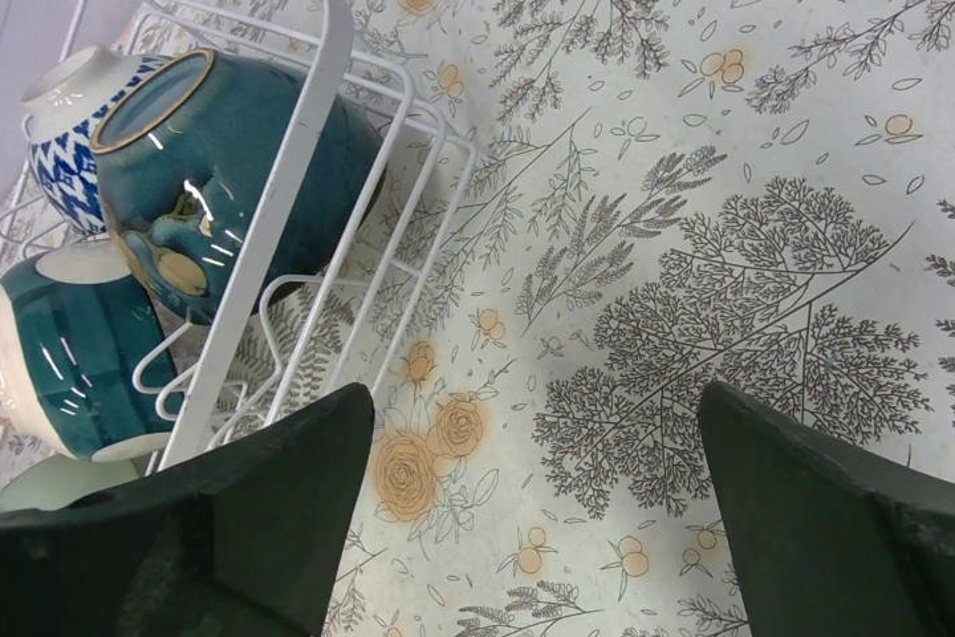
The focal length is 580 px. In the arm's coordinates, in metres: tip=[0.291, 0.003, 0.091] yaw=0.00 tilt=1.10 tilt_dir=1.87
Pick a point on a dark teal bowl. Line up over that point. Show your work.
Dark teal bowl: pixel (223, 173)
Going straight down, the gripper lands at: (652, 398)
Offset right in the picture ≈ -0.118 m
Offset up in the picture ≈ 0.080 m
Picture right, in the arm's axes = (cos(yaw), sin(yaw)) = (cos(0.00), sin(0.00)) = (1.000, 0.000)
Picture up, in the arm's axes = (-sin(yaw), cos(yaw)) = (0.000, 1.000)
Move = offset right × picture right + offset up × picture up = -0.118 × (1.000, 0.000) + 0.080 × (0.000, 1.000) = (-0.118, 0.080) m
Target = tip + move = (0.291, 0.003) + (-0.118, 0.080) = (0.173, 0.083) m
Distance to move = √((-0.118)² + 0.080²) = 0.143 m
Lined up before the move (within 0.02 m)? 0.143 ≥ 0.02, so no
